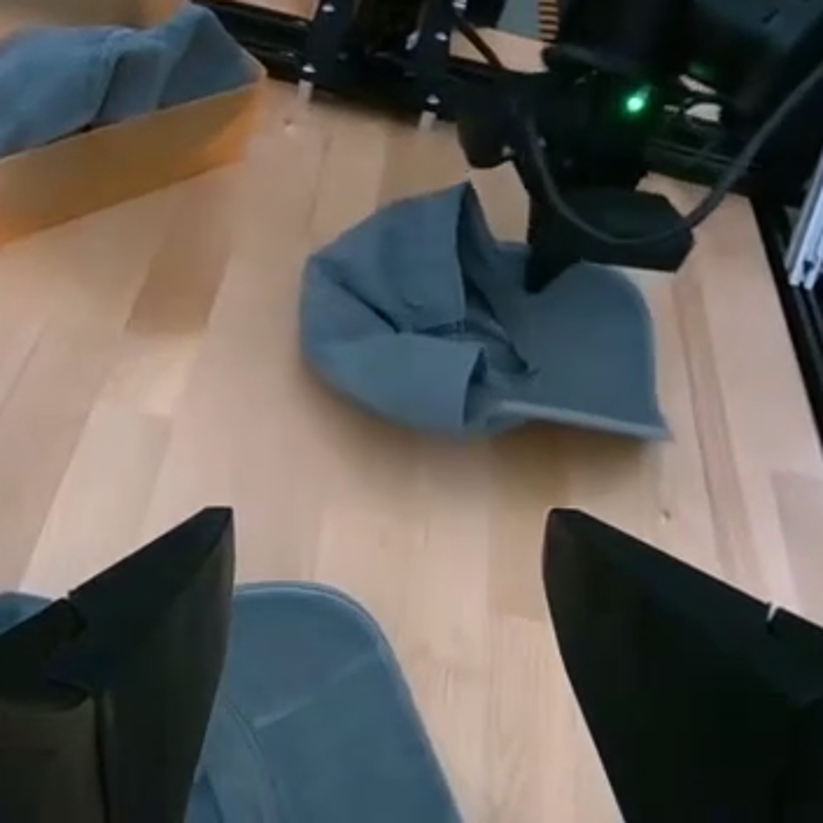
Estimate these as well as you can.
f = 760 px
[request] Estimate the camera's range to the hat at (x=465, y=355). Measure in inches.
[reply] roughly 16.1 in
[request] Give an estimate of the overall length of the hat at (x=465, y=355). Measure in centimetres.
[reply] roughly 23.6 cm
